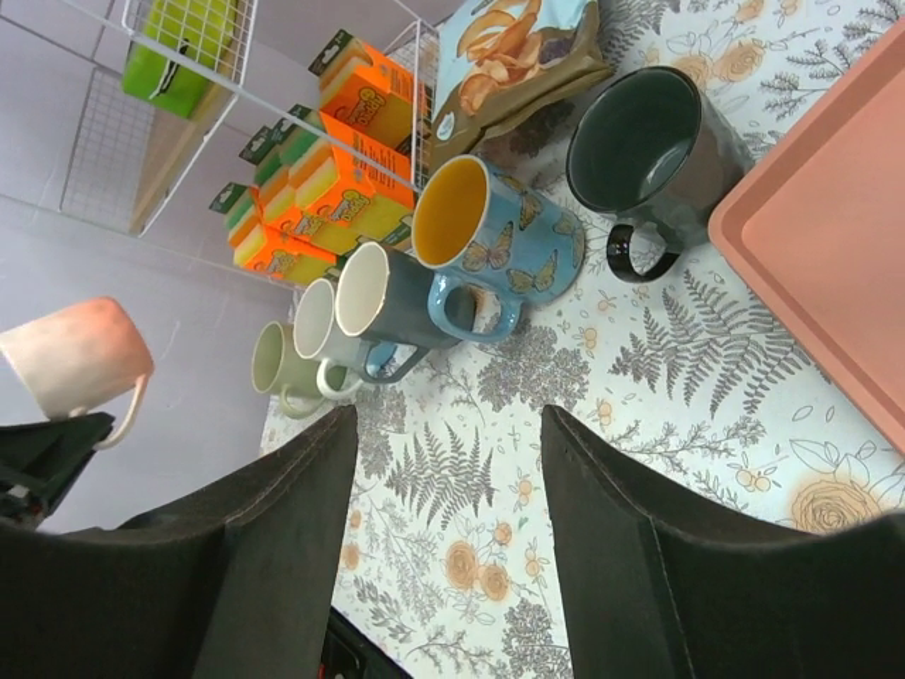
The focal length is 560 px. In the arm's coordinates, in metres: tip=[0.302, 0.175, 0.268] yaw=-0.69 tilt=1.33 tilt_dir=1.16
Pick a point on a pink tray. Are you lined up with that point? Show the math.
Pink tray: at (809, 229)
Going straight down, the gripper lands at: (788, 481)
Error right in the picture ~ 0.042 m
Error up in the picture ~ 0.134 m
Picture right, in the arm's axes = (cos(yaw), sin(yaw)) = (cos(-0.69), sin(-0.69)) = (0.771, -0.637)
Picture up, in the arm's axes = (-sin(yaw), cos(yaw)) = (0.637, 0.771)
Move = error right * picture right + error up * picture up = 0.042 * (0.771, -0.637) + 0.134 * (0.637, 0.771) = (0.118, 0.077) m
New position = tip + move = (0.302, 0.175) + (0.118, 0.077) = (0.420, 0.252) m
Distance to move = sqrt(0.118**2 + 0.077**2) = 0.141 m
Lined up (within 0.02 m)? 0.141 >= 0.02, so no
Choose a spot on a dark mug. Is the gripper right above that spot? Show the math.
Dark mug: at (658, 156)
Going straight down, the gripper lands at: (788, 481)
Error right in the picture ~ -0.037 m
Error up in the picture ~ 0.229 m
Picture right, in the arm's axes = (cos(yaw), sin(yaw)) = (cos(-0.69), sin(-0.69)) = (0.771, -0.637)
Picture up, in the arm's axes = (-sin(yaw), cos(yaw)) = (0.637, 0.771)
Move = error right * picture right + error up * picture up = -0.037 * (0.771, -0.637) + 0.229 * (0.637, 0.771) = (0.117, 0.200) m
New position = tip + move = (0.302, 0.175) + (0.117, 0.200) = (0.419, 0.375) m
Distance to move = sqrt(0.117**2 + 0.200**2) = 0.232 m
Lined up (within 0.02 m)? 0.232 >= 0.02, so no
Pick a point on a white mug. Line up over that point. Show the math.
White mug: at (82, 354)
Going straight down, the gripper lands at: (788, 481)
Error right in the picture ~ -0.389 m
Error up in the picture ~ 0.104 m
Picture right, in the arm's axes = (cos(yaw), sin(yaw)) = (cos(-0.69), sin(-0.69)) = (0.771, -0.637)
Picture up, in the arm's axes = (-sin(yaw), cos(yaw)) = (0.637, 0.771)
Move = error right * picture right + error up * picture up = -0.389 * (0.771, -0.637) + 0.104 * (0.637, 0.771) = (-0.234, 0.328) m
New position = tip + move = (0.302, 0.175) + (-0.234, 0.328) = (0.068, 0.503) m
Distance to move = sqrt((-0.234)**2 + 0.328**2) = 0.403 m
Already lined up (within 0.02 m)? 0.403 >= 0.02, so no
